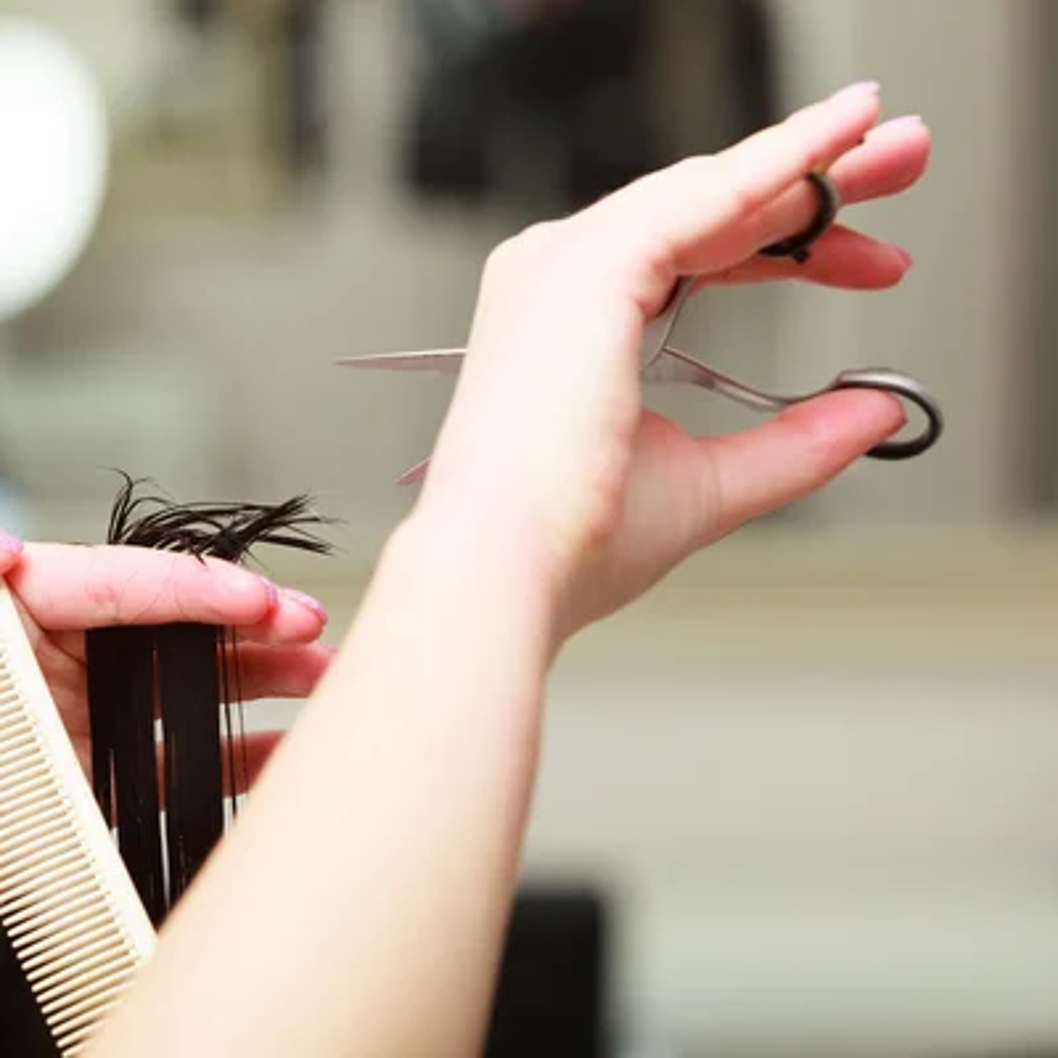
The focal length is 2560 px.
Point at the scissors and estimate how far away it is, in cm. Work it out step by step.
Location: (704, 379)
Opposite edges: (339, 363), (937, 406)
Span in the image = sqrt((937 - 339)^2 + (406 - 363)^2) = 600 px
Physical span ≈ 16.0 cm
Depth = focal length * physical span / span in the image = 2560 * 16.0 / 600 = 68.3 cm
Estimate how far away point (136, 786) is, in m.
0.675
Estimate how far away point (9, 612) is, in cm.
65.9
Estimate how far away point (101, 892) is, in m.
0.645
